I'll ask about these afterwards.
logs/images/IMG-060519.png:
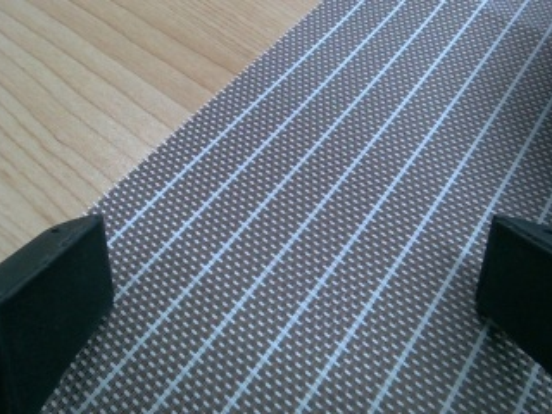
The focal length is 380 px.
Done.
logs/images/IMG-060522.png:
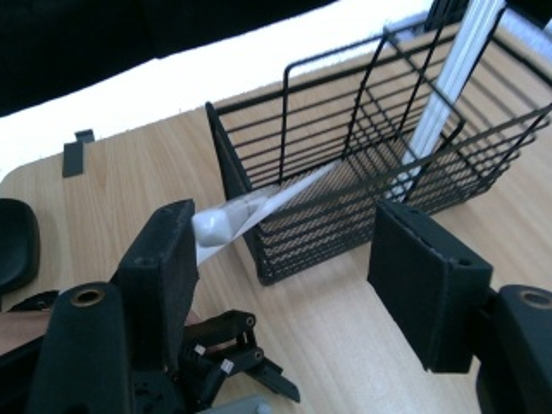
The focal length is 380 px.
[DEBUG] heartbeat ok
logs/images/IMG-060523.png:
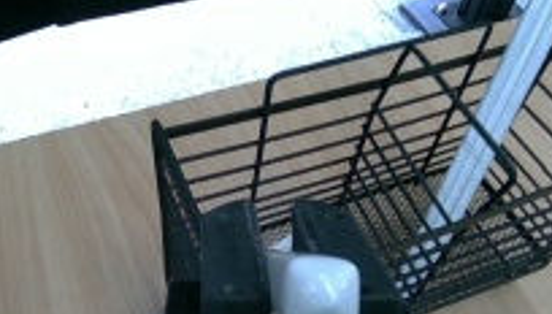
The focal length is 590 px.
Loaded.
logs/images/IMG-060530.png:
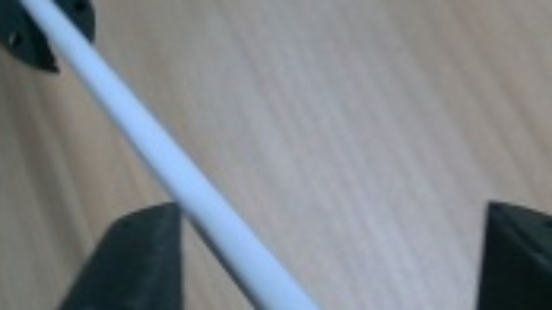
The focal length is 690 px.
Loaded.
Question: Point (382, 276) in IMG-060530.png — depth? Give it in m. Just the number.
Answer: 0.203

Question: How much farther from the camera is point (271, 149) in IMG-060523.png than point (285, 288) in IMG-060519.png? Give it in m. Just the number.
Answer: 0.318

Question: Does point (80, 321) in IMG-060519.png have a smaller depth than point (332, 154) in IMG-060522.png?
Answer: yes

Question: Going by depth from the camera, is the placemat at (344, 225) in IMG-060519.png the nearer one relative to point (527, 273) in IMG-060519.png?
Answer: no

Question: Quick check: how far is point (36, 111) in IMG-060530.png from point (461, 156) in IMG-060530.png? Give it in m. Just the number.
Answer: 0.136

